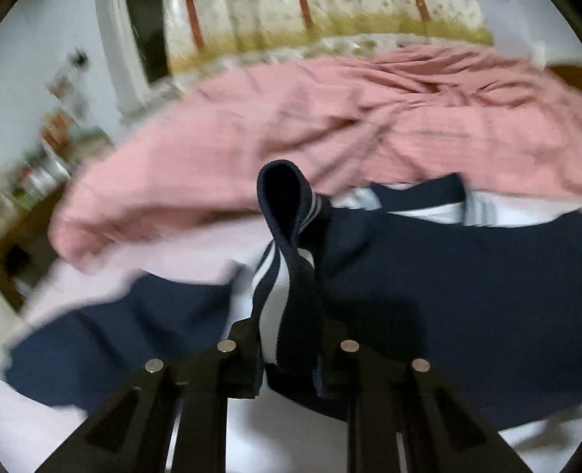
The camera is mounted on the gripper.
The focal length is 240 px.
For this image, determine the depth of the spot at pixel (222,115).
30.3 cm
Depth to the navy garment at pixel (458,290), please.
14.8 cm
Estimate the distance from the camera to the spot at pixel (251,438).
11.3 cm
depth of the spot at pixel (286,46)
69.2 cm
Distance from camera: which is greater, the spot at pixel (309,442) or the spot at pixel (81,261)?
the spot at pixel (81,261)
What depth does the camera see the spot at pixel (336,152) at?
32.0 cm
